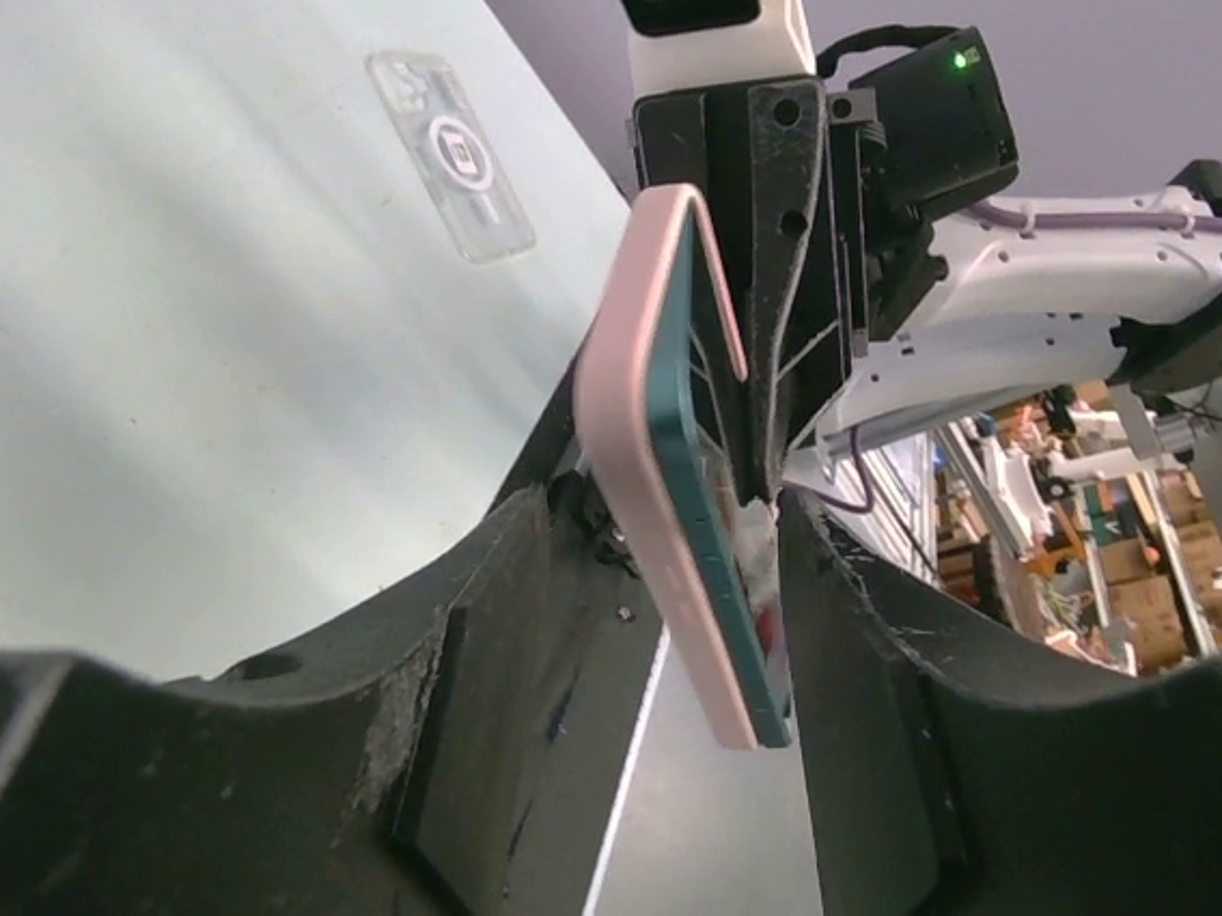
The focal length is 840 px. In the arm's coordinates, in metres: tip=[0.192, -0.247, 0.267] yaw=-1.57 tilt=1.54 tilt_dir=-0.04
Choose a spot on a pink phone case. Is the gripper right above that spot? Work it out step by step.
Pink phone case: at (611, 371)
Where the gripper would land: (41, 749)
Error right in the picture ≈ -0.015 m, after correcting for the viewing angle (in raw pixels, the point is right of the landing spot)
Error up in the picture ≈ 0.021 m
Picture right, in the arm's axes = (cos(yaw), sin(yaw)) = (cos(-1.57), sin(-1.57)) = (0.001, -1.000)
Picture up, in the arm's axes = (-sin(yaw), cos(yaw)) = (1.000, 0.001)
Move = error right · picture right + error up · picture up = -0.015 · (0.001, -1.000) + 0.021 · (1.000, 0.001) = (0.021, 0.015) m
Target = tip + move = (0.192, -0.247) + (0.021, 0.015) = (0.213, -0.232) m
Length of the move = √(0.021² + 0.015²) = 0.026 m
Lined up (within 0.02 m)? 0.026 ≥ 0.02, so no
